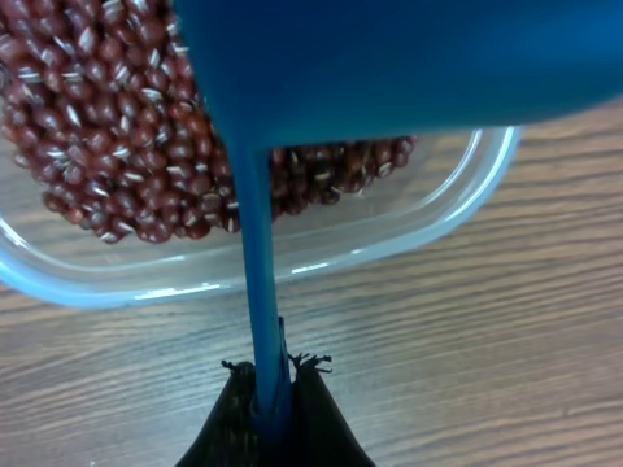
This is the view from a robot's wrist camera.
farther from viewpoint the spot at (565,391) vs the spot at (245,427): the spot at (565,391)
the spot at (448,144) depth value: 19.0 centimetres
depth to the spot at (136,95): 11.5 centimetres
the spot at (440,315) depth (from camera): 21.8 centimetres
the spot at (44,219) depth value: 17.8 centimetres
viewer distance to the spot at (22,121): 11.8 centimetres
